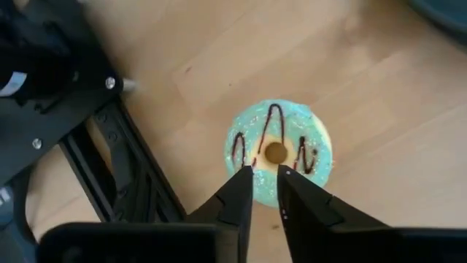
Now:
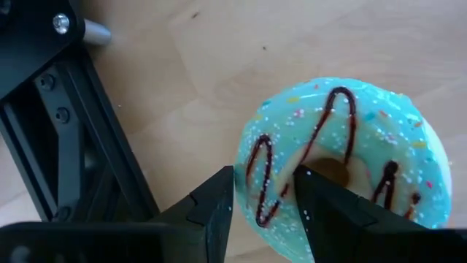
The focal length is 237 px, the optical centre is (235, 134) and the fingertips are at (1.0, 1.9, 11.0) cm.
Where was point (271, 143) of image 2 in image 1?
[243, 136]
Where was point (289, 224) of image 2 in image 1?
[259, 181]
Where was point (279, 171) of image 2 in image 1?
[249, 151]
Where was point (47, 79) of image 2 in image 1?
[102, 116]
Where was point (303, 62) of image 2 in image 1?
[253, 91]
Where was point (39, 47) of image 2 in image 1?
[95, 98]
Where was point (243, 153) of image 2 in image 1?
[228, 144]
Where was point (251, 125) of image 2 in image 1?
[231, 128]
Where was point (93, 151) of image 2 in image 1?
[132, 158]
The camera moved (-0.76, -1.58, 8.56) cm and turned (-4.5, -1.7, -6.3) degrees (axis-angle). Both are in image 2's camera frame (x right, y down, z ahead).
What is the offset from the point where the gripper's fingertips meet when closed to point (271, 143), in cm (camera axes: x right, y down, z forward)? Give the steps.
Same point in image 1: (243, 136)
Lens distortion: small
Corrected for the turn = (243, 136) rotated by (4.5, 1.7, 6.3) degrees = (251, 119)
Disparity in y = 119 − 143 = -24 px
Pixels from centre = 119 − 134 = -15 px
Depth = (focal length × move down − pixels from centre × move ahead) ÷ disparity = (237 × (-1.58) − (-15) × 8.56) ÷ (-24) = (-374.46 − (-128.4)) ÷ (-24) = -246.06 ÷ (-24) = 10.3 cm
Right of the camera = (x − centre x) × depth ÷ focal length = (271 − 235) × 10.3 ÷ 237 = 1.6 cm
Down from the camera = (y − centre y) × depth ÷ focal length = (143 − 134) × 10.3 ÷ 237 = 0.4 cm
Offset = (right, down, depth) − fingertips = (1.6, 0.4, 10.3) − (1.0, 1.9, 11.0) = (0.6, -1.5, -0.7) cm
Would closing now pinch that exact spot? maybe
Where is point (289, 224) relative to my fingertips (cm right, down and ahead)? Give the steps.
Same point in image 1: (259, 181)
Lens distortion: small
Corrected for the turn = (259, 181) rotated by (4.5, 1.7, 6.3) degrees = (262, 165)
Disparity in y = 165 − 224 = -59 px
Pixels from centre = 165 − 134 = 31 px
Depth = (focal length × move down − pixels from centre × move ahead) ÷ disparity = (237 × (-1.58) − 31 × 8.56) ÷ (-59) = (-374.46 − 265.36) ÷ (-59) = -639.82 ÷ (-59) = 10.8 cm
Right of the camera = (x − centre x) × depth ÷ focal length = (289 − 235) × 10.8 ÷ 237 = 2.5 cm
Down from the camera = (y − centre y) × depth ÷ focal length = (224 − 134) × 10.8 ÷ 237 = 4.1 cm
Offset = (right, down, depth) − fingertips = (2.5, 4.1, 10.8) − (1.0, 1.9, 11.0) = (1.5, 2.2, -0.2) cm
Would closing now pinch that exact spot? no
